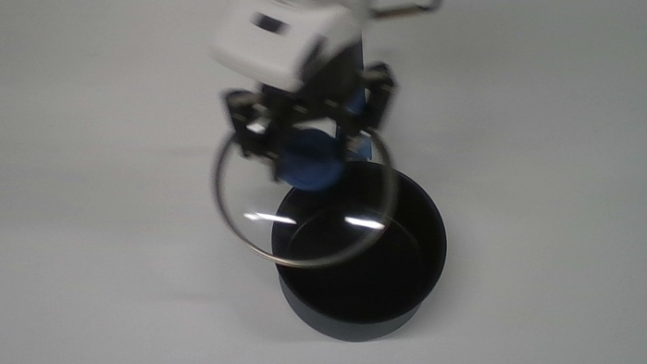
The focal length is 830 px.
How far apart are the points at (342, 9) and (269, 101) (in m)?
0.124
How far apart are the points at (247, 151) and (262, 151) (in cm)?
1.7
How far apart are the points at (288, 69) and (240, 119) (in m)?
0.127
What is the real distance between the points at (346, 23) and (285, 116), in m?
0.125
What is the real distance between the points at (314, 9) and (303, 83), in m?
0.077
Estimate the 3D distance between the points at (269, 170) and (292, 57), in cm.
20.1
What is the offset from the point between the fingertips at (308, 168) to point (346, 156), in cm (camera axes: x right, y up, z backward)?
3.3, 0.9, 1.5
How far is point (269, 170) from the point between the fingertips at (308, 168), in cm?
4.0
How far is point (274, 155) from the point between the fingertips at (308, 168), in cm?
5.7
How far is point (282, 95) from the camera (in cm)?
64.2
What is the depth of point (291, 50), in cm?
53.1
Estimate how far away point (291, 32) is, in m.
0.535
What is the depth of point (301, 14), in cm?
53.8
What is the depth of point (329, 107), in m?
0.654
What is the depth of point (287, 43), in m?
0.532
